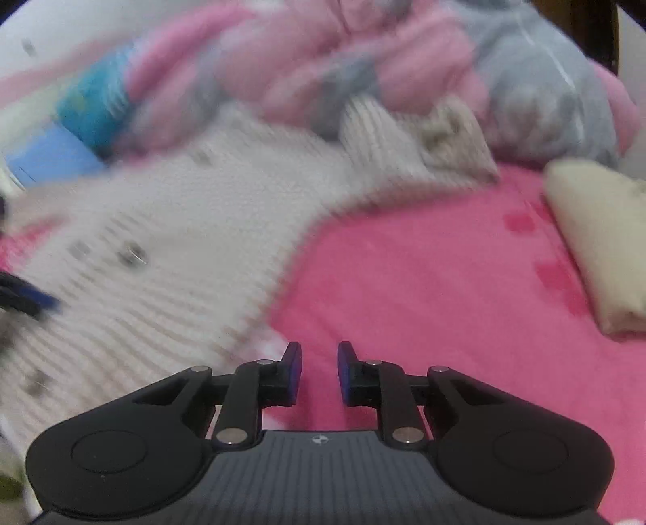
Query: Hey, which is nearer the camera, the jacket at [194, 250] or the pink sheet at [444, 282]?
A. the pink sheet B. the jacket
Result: A. the pink sheet
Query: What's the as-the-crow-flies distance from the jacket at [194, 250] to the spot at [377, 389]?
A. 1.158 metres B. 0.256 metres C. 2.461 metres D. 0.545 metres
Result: B. 0.256 metres
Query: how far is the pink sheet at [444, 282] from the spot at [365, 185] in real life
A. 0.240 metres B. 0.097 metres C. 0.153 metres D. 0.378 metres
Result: C. 0.153 metres
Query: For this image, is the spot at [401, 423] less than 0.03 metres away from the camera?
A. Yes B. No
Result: B. No
